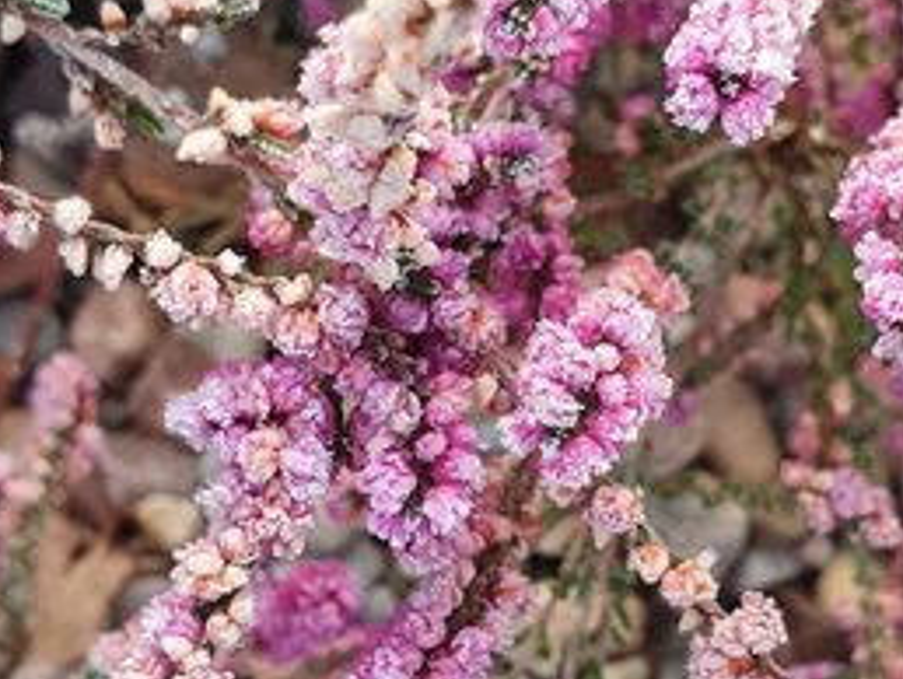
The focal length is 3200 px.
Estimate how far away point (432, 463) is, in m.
0.42
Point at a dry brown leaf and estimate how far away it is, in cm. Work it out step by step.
Pixel: (71, 593)
Opposite edges: (54, 663), (75, 526)
Apparent span = √((75 - 54)² + (663 - 526)²) = 139 px
Physical span ≈ 2.6 cm
Distance from the camera = focal length · physical span / apparent span = 3200 · 2.6 / 139 = 59.9 cm
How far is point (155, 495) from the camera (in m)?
0.60
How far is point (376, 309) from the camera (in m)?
0.43
